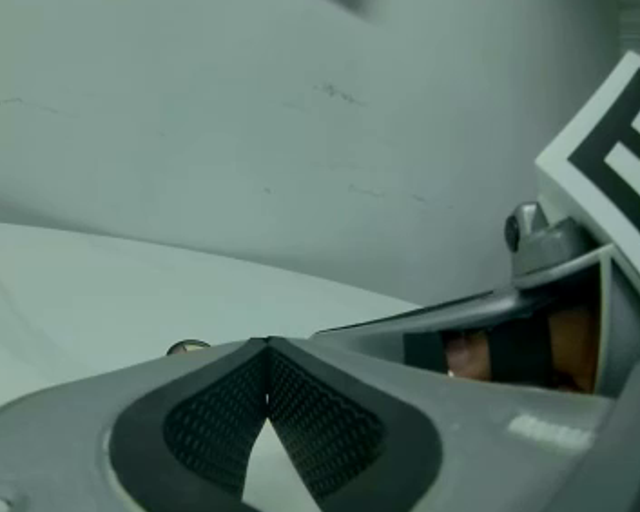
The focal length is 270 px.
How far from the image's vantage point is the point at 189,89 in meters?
0.313

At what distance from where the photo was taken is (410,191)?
1.861ft

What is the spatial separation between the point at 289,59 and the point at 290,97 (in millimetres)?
61

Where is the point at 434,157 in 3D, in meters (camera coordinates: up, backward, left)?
(0.206, -0.560, -0.254)

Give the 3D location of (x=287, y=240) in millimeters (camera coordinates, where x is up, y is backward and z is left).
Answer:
(27, -488, 58)

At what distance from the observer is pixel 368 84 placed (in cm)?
42.5

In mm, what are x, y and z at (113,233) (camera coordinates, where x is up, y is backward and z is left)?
(25, -351, 317)

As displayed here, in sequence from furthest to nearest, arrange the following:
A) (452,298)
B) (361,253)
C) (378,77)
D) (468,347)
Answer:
(452,298), (361,253), (378,77), (468,347)

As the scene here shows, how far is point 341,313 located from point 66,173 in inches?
18.19

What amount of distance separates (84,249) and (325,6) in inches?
20.78

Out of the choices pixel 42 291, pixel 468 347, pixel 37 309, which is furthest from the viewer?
pixel 42 291

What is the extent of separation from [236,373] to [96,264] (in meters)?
0.320

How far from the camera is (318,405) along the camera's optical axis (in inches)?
3.25

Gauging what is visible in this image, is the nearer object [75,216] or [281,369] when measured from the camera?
[281,369]

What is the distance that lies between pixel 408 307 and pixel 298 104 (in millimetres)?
406

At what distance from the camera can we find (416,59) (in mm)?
442

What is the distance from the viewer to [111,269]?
289mm

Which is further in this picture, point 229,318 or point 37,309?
point 229,318

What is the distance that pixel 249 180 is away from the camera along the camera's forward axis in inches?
16.22

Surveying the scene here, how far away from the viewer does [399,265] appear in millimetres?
645

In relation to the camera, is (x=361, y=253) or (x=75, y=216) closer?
(x=75, y=216)

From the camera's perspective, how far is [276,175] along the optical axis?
1.401 ft

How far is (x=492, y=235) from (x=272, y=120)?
73.7cm
